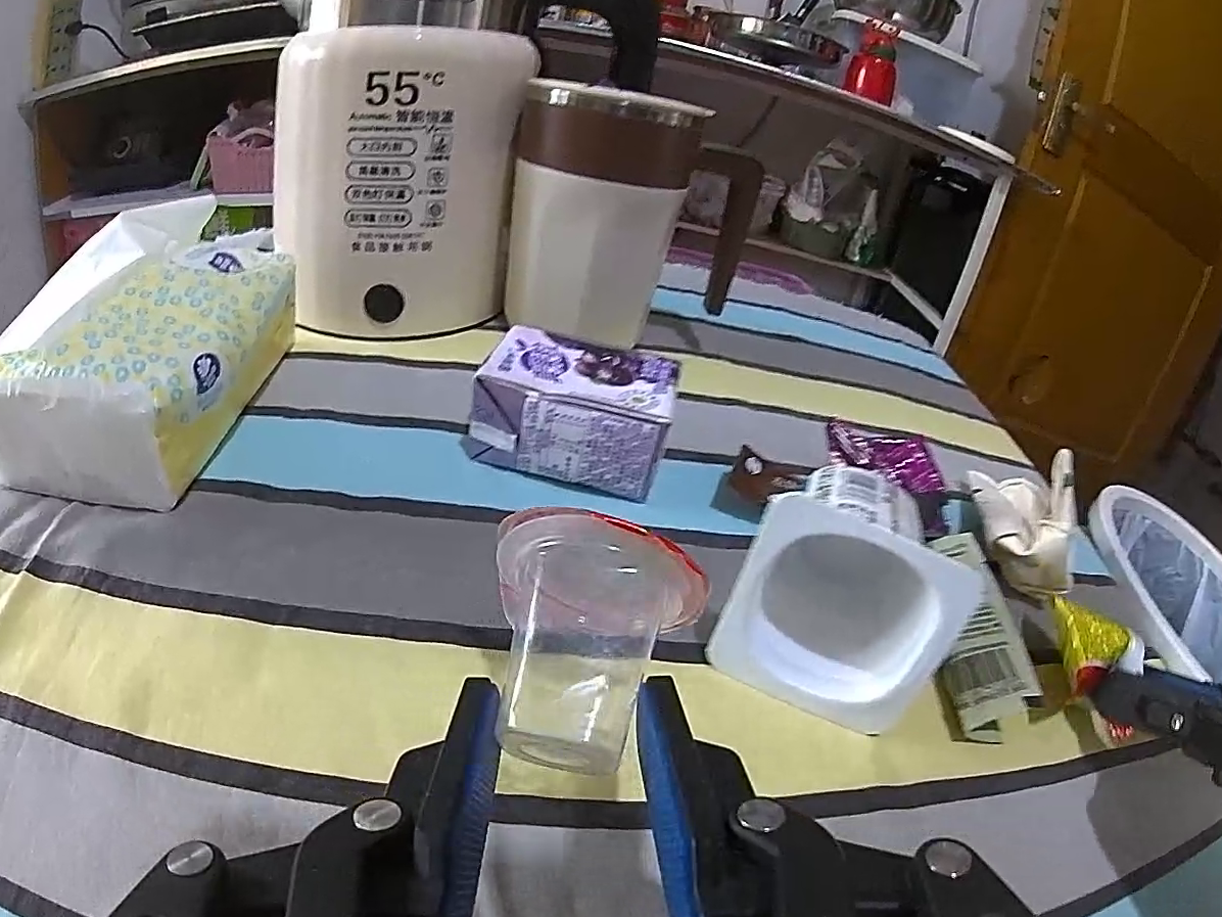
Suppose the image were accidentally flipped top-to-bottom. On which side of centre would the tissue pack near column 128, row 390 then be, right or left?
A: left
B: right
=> A: left
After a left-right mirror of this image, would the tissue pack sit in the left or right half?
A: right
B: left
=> A: right
